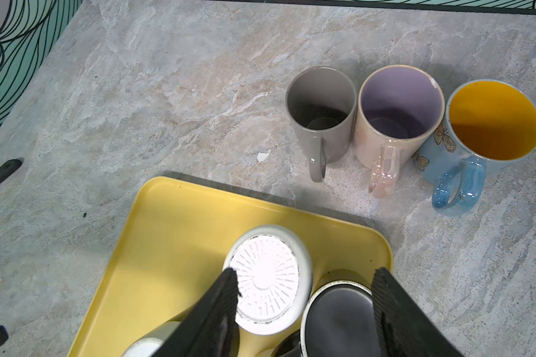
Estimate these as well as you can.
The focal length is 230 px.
Q1. Which side of the grey mug at x=322, y=94, left or right as the camera sees it, would you poke so that it slides closer to the blue butterfly mug at x=483, y=128?
A1. left

Q2. If the blue butterfly mug at x=483, y=128 and the grey mug at x=322, y=94 were packed in a box in reverse order from how the photo shows them, which side would the grey mug at x=322, y=94 be on, right or left?
A2. right

